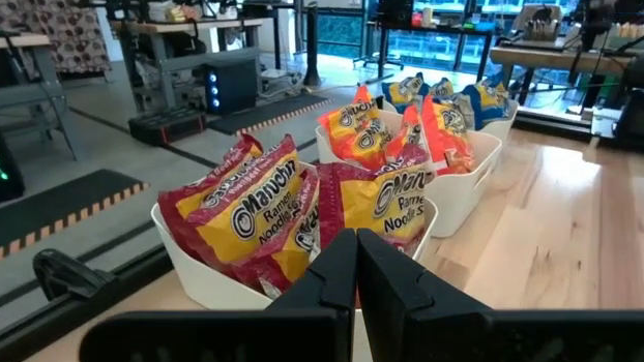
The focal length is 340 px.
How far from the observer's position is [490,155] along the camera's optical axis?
14.25 inches

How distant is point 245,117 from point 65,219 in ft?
6.47

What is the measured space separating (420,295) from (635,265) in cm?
36.7

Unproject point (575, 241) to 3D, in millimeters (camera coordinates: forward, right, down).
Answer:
(334, 257, 62)

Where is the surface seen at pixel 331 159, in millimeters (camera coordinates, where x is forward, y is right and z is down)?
(399, 12, -25)

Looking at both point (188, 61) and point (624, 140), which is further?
point (188, 61)

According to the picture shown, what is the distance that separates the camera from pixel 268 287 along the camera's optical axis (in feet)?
0.71

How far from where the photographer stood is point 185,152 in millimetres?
2781

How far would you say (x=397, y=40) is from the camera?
15.199ft

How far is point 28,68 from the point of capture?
2.41 metres

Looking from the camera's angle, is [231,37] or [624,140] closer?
[624,140]

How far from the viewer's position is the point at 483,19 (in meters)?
3.93

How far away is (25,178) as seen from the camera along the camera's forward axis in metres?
2.35

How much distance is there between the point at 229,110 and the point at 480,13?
3144 millimetres

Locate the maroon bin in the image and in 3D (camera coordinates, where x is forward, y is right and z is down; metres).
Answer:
(250,217), at (0.238, -0.051, 0.026)

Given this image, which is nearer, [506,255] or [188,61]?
[506,255]

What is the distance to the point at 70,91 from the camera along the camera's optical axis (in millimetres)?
4687

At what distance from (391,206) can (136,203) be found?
221.8 centimetres
